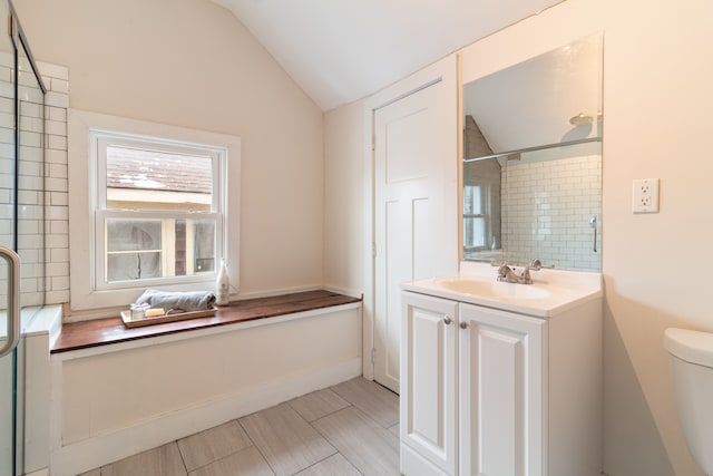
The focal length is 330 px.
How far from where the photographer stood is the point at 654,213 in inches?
50.1

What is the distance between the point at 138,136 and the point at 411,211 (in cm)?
178

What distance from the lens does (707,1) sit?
1.15 metres

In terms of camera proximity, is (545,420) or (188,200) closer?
(545,420)

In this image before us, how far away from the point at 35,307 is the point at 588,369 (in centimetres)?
254

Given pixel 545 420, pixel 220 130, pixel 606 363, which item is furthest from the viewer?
pixel 220 130

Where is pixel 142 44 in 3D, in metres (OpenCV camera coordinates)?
(-1.33, -1.21, 2.07)

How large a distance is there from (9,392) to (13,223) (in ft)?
2.25

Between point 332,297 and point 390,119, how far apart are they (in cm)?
138

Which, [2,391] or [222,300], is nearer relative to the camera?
[2,391]

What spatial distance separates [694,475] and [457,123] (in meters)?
1.76

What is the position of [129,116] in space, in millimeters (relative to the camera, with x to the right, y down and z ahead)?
(-1386, -742, 2035)

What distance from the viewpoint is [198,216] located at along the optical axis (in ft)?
7.69

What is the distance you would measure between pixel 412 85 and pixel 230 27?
1.42 metres

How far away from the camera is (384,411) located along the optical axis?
204 cm

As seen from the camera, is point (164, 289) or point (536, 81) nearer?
point (536, 81)

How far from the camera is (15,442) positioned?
1.33 m

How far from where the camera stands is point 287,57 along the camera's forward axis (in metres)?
2.54

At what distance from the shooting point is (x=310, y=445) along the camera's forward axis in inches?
67.8

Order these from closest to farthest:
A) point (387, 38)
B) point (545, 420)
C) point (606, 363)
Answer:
point (545, 420), point (606, 363), point (387, 38)

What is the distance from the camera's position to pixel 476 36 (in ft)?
5.76

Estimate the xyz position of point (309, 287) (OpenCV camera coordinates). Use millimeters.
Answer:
(-407, 421, 2859)

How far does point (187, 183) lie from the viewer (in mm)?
2326
